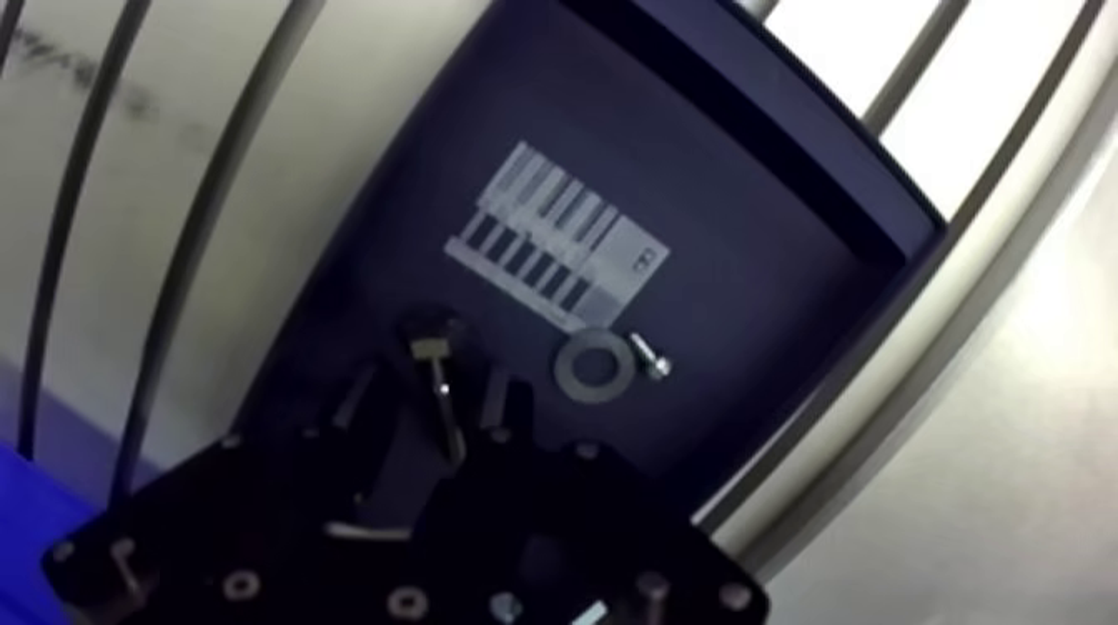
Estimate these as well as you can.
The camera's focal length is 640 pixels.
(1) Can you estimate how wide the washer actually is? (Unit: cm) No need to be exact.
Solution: Roughly 2 cm.
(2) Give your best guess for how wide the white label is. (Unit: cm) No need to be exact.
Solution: Roughly 5 cm.
